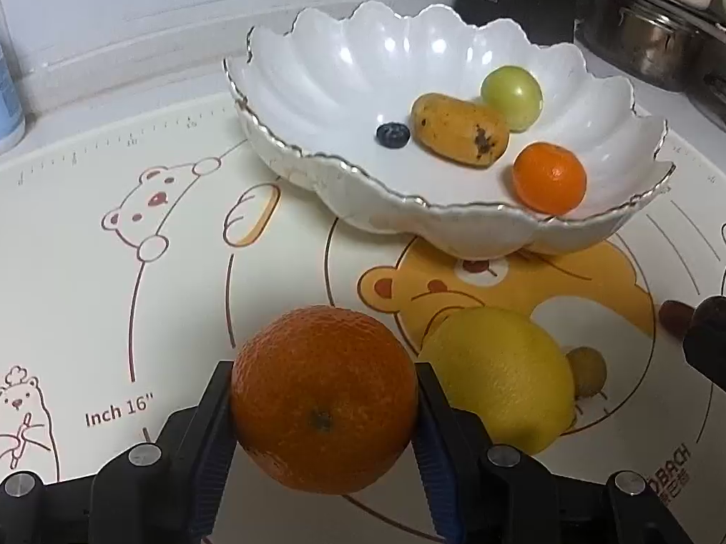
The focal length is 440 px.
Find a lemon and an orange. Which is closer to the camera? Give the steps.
Lemon: pixel (497, 364), depth ~ 12.7 cm
Orange: pixel (322, 393), depth ~ 8.8 cm
Compare the depths: 8.8 < 12.7
Closer to the camera: orange
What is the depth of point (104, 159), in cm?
29.8
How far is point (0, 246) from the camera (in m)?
0.24
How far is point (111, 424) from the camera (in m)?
0.16
